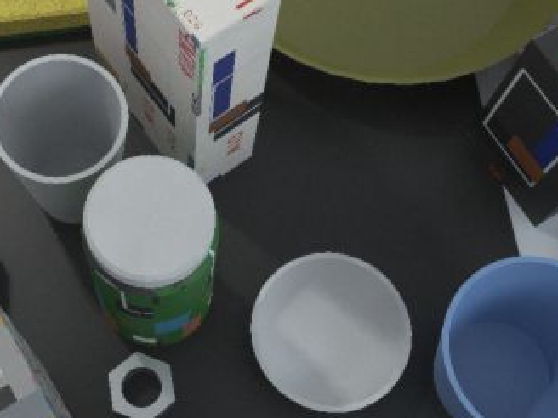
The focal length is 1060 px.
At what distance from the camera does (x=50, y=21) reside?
23.90 inches

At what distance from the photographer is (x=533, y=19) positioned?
61.7 cm

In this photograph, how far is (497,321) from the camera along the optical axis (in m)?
0.593

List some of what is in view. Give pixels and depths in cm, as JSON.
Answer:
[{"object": "box", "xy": [174, 9], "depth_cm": 42.2}, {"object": "cup", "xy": [536, 355], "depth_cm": 58.9}]

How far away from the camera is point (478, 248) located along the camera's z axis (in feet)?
1.997

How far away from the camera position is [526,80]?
1.757 ft
